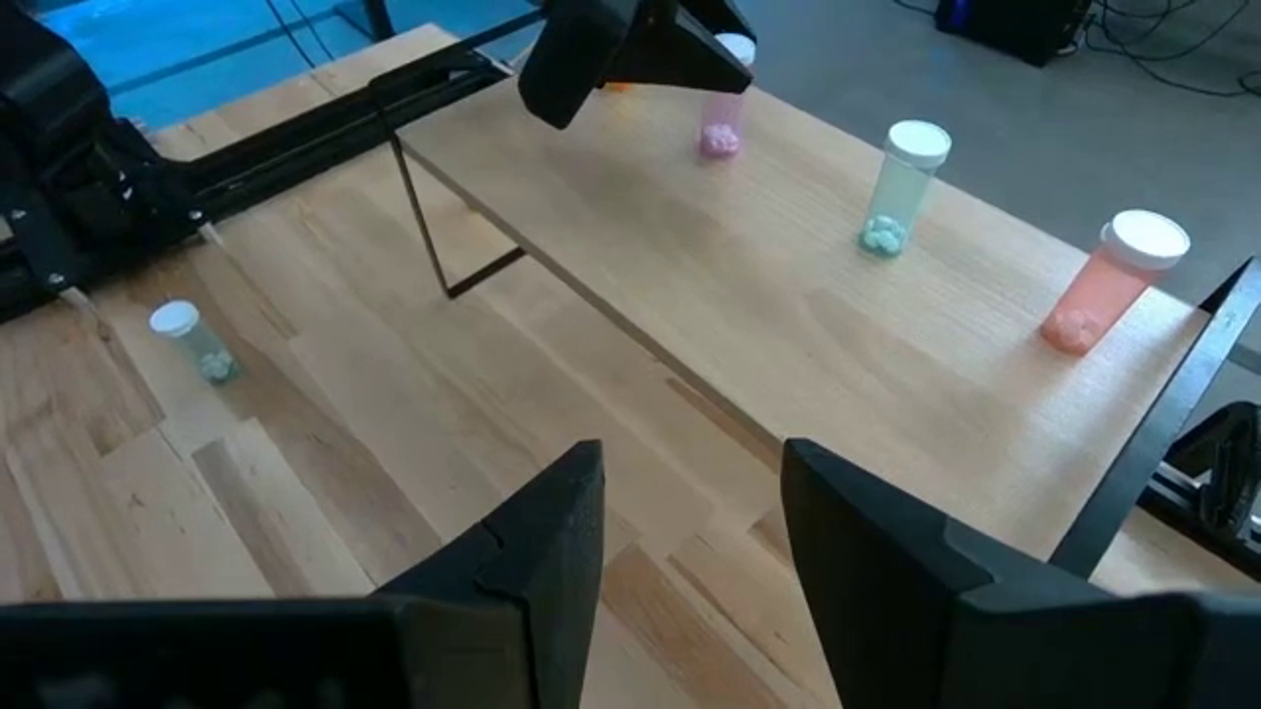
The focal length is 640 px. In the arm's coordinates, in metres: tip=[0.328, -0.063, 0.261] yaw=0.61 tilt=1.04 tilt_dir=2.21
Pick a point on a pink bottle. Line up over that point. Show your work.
Pink bottle: pixel (1145, 243)
Where the gripper would land: below the picture
Gap right in the picture ~ 0.175 m
Gap up in the picture ~ 0.128 m
Picture right, in the arm's axes = (cos(yaw), sin(yaw)) = (cos(0.61), sin(0.61)) = (0.820, 0.573)
Picture up, in the arm's axes = (-sin(yaw), cos(yaw)) = (-0.573, 0.820)
Move = gap right * picture right + gap up * picture up = 0.175 * (0.820, 0.573) + 0.128 * (-0.573, 0.820) = (0.070, 0.205) m
New position = tip + move = (0.328, -0.063) + (0.070, 0.205) = (0.398, 0.142) m
Distance to move = sqrt(0.070**2 + 0.205**2) = 0.217 m
Lined up to begin with (within 0.02 m)? 0.217 >= 0.02, so no
